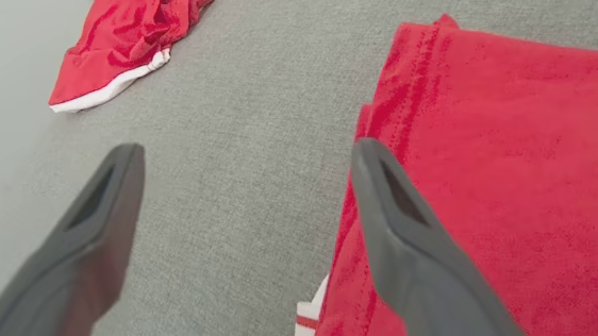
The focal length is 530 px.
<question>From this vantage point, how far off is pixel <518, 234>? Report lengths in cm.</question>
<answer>17.5 centimeters</answer>
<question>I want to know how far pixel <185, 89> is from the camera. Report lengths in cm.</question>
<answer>40.4 centimeters</answer>
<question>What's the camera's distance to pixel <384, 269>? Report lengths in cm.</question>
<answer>9.1 centimeters</answer>
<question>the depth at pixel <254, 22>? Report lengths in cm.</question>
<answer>40.8 centimeters</answer>
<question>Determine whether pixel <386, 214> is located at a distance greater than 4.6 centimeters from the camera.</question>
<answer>Yes</answer>
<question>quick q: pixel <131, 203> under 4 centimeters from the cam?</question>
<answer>No</answer>
